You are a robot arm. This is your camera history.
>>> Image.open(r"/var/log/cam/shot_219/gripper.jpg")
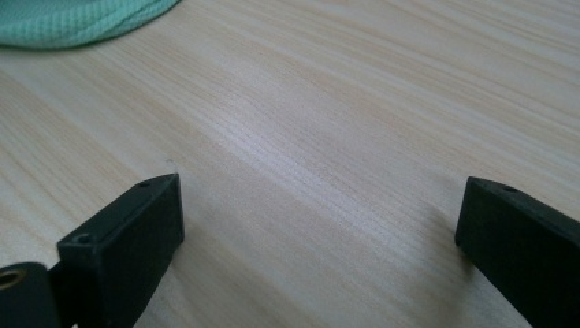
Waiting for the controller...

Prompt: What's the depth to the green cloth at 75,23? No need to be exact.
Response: Depth: 138 millimetres.

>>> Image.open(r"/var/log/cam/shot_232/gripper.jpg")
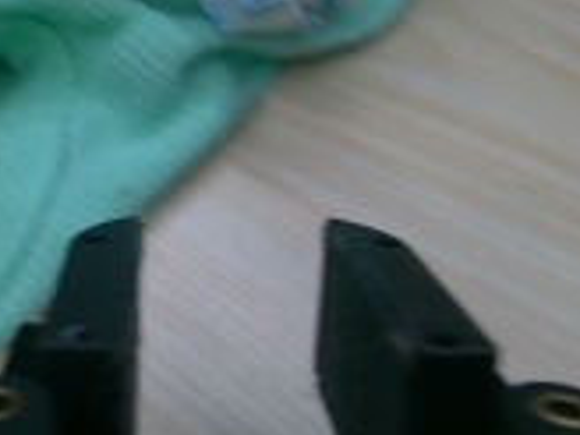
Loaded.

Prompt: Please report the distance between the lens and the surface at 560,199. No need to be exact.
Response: Depth: 164 millimetres.

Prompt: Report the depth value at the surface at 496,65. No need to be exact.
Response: The surface at 496,65 sits about 185 millimetres away.

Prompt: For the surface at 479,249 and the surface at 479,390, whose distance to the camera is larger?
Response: The surface at 479,249 lies farther out.

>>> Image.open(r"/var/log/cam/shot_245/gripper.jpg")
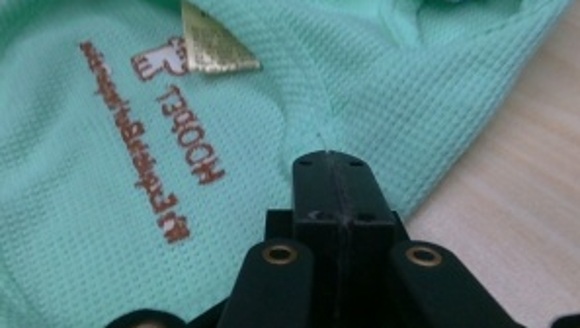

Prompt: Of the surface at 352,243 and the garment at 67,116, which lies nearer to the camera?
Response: It's the surface at 352,243.

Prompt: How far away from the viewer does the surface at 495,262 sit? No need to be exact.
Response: Maybe 115 millimetres.

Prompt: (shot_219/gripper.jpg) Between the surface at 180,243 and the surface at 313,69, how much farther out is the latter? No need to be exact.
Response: Just about 37 millimetres.

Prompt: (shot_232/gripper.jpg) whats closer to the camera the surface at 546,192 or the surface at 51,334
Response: The closer one is the surface at 51,334.

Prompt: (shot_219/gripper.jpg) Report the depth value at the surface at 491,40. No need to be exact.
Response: Somewhere near 142 millimetres.

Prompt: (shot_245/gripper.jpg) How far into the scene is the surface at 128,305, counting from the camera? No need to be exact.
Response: I'd estimate 97 millimetres.

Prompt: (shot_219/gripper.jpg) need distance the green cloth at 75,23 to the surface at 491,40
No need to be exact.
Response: Around 198 millimetres.

